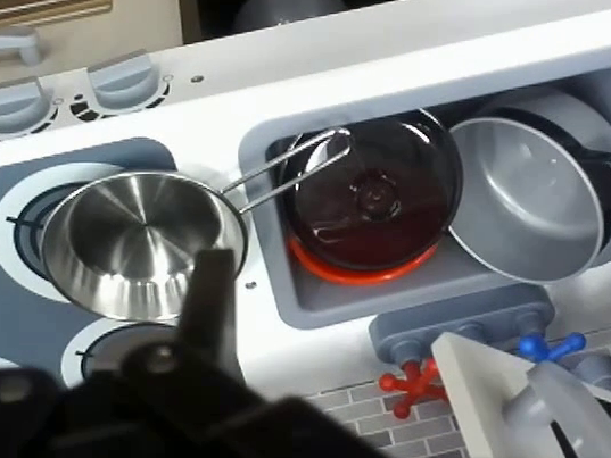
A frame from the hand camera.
**Estimate the camera's range to the point at (15, 132). Round it.**
~50 cm.

**Estimate the camera's range to the point at (467, 214). Round it.**
~59 cm.

**Estimate the camera's range to the point at (316, 50). Round it.**
~51 cm.

**Estimate the camera's range to the point at (562, 109). Round it.**
~51 cm.

**Estimate the camera's range to the point at (369, 16). Round it.**
~54 cm.

**Estimate the camera's range to the point at (422, 167). Round it.**
~54 cm.

**Tell me the distance from the camera to the point at (319, 393). Round it.**
~65 cm.

